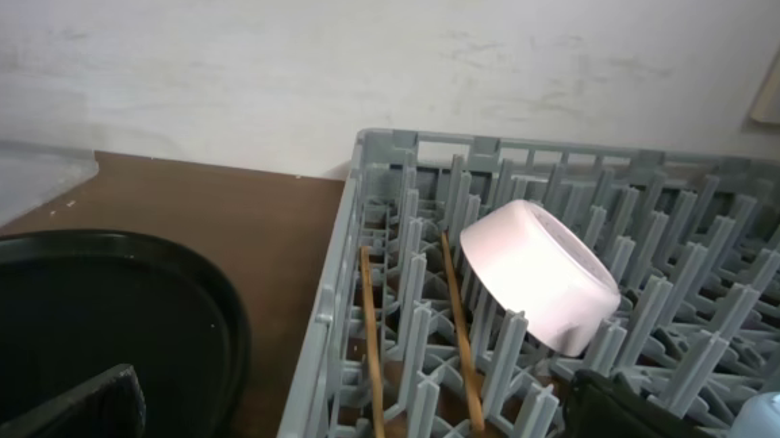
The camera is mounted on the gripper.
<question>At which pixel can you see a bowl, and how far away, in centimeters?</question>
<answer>[541, 269], 27.8cm</answer>
